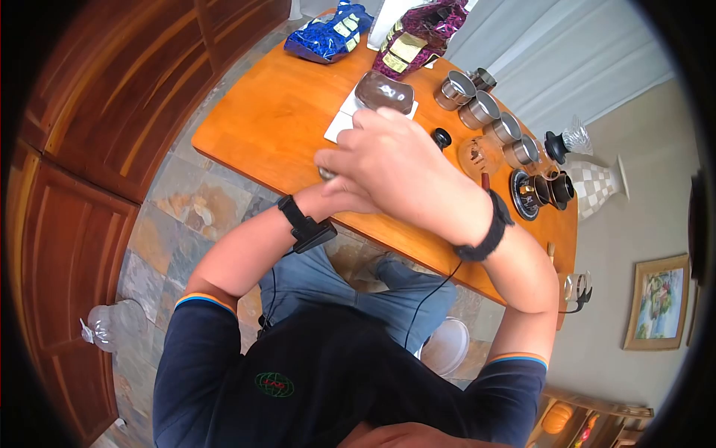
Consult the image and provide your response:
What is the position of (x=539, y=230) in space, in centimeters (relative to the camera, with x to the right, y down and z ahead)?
(53.7, 0.9, 51.8)

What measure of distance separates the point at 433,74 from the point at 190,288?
69.9 cm

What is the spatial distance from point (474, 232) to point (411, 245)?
0.22 metres

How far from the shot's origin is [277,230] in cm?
28.4

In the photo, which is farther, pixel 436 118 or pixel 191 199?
pixel 191 199

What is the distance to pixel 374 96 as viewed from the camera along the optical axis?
38.4cm

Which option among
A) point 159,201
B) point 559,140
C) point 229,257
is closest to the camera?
point 229,257

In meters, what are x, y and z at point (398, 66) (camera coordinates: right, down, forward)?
(0.085, -0.333, 0.387)

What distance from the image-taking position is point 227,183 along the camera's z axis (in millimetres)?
1013

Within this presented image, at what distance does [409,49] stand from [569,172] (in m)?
1.41

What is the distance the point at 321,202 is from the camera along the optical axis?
294 mm

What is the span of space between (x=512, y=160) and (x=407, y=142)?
500 mm

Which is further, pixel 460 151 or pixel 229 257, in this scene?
pixel 460 151

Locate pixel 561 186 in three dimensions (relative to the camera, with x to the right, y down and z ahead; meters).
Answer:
(0.690, -0.136, 0.537)

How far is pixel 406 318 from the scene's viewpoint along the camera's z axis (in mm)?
564

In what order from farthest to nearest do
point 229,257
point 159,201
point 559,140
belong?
point 159,201 → point 559,140 → point 229,257

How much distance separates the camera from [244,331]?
948 millimetres

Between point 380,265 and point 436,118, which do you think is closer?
point 436,118

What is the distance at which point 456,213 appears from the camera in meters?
0.18

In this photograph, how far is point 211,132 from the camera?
33.3cm

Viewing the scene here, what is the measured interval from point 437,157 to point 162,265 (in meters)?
1.31

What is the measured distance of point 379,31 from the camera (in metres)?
0.41

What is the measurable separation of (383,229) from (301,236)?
0.494 feet
